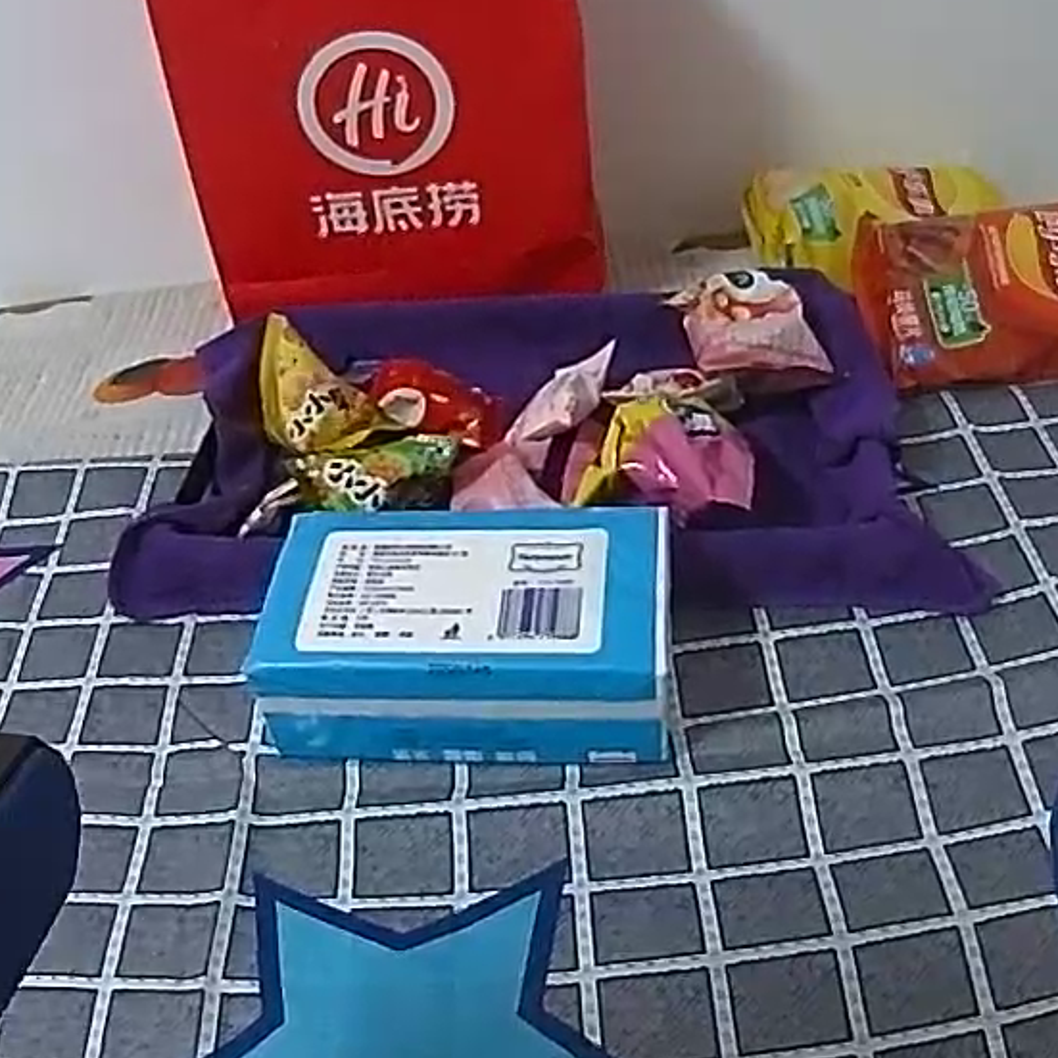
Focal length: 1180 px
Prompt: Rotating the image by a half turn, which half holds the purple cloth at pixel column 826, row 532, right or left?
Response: left

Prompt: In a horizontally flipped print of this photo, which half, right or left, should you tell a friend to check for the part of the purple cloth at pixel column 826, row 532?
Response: left

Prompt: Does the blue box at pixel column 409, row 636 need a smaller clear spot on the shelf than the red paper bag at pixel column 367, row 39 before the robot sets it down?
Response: yes

